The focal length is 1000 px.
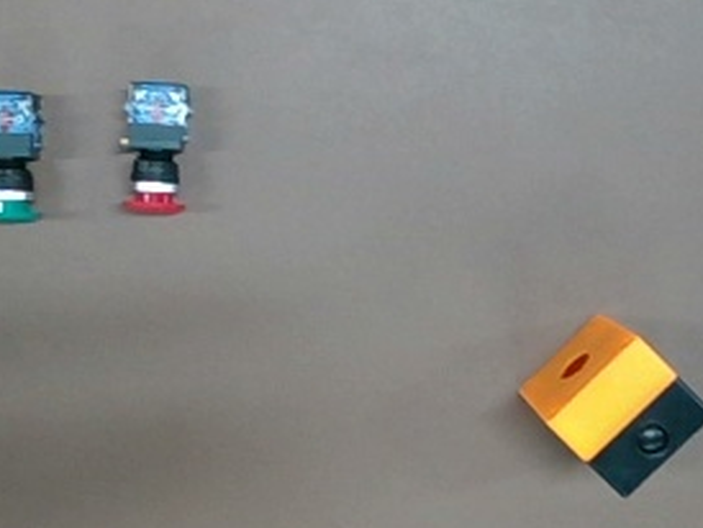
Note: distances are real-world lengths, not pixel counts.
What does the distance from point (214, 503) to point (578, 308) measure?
0.878ft

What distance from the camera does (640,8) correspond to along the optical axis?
0.62m

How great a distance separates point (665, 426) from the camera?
582 mm

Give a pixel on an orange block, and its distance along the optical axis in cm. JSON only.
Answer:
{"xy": [611, 403], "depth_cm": 57.8}

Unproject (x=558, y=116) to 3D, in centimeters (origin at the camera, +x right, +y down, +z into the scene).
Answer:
(12.8, -9.3, 63.0)

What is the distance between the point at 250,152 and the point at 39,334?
7.07 inches

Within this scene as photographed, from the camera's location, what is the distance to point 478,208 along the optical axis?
2.083 feet

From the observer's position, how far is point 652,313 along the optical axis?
651 mm

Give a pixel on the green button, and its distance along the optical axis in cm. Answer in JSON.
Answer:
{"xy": [6, 155], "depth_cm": 58.6}

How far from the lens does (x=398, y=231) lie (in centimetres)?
63.4

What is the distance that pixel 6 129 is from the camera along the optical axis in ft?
1.91

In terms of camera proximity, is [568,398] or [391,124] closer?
[568,398]

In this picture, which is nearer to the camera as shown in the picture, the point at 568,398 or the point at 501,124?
the point at 568,398

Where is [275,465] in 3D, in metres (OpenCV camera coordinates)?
(-0.050, 0.131, 0.650)

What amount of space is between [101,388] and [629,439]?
32.5cm

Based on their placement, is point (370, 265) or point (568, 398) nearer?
point (568, 398)

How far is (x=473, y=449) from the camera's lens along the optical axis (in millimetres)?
656

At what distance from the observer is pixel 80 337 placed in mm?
631

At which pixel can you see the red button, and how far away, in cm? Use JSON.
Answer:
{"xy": [157, 144], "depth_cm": 58.9}

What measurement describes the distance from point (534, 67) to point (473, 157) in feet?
0.22
